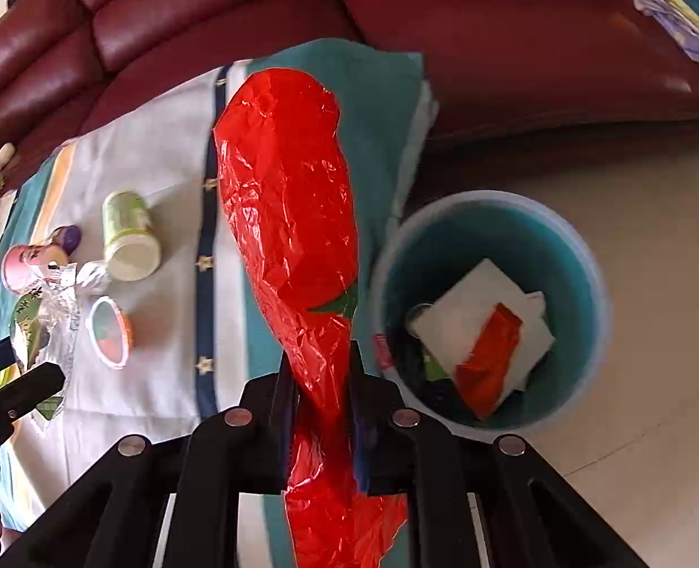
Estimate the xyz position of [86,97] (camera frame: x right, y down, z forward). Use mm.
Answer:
(-772, -548, 693)

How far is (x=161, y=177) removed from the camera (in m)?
0.349

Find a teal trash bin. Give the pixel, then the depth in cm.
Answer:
(575, 263), 29.8 cm

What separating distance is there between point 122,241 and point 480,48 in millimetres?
565

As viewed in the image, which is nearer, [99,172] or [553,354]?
[553,354]

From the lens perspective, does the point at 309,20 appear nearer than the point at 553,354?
No

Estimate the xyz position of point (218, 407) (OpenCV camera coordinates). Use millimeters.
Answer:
(-98, 96, 241)

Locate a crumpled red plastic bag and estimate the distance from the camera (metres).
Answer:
(292, 207), 0.096 metres

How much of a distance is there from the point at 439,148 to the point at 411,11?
0.299m

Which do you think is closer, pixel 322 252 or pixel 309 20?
pixel 322 252

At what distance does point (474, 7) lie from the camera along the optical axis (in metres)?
0.469

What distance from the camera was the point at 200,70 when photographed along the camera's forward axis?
1.824 ft

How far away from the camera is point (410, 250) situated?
0.341 m

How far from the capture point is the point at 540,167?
61.0 centimetres

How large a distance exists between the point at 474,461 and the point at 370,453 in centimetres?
2.6

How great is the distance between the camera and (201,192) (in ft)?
1.059

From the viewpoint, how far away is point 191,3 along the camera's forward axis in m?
0.613

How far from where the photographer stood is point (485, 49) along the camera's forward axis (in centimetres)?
43.2

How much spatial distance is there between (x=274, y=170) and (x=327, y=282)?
0.124ft
